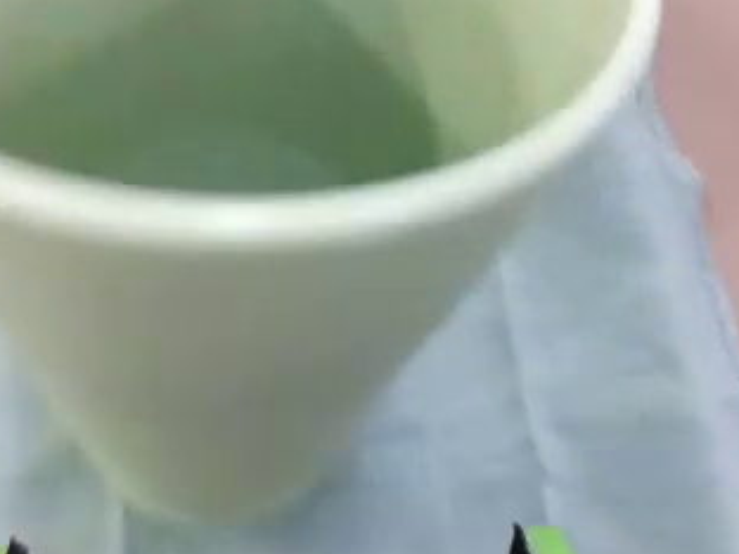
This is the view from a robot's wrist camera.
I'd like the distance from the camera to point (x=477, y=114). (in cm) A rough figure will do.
13 cm from the camera.
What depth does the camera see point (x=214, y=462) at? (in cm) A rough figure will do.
Maybe 14 cm.
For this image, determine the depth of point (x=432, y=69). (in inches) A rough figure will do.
5 in or so.
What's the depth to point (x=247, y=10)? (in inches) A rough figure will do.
Point (x=247, y=10) sits about 5 in away.
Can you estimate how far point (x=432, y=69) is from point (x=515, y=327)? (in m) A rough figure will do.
0.12 m
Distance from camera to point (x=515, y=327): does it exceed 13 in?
No.
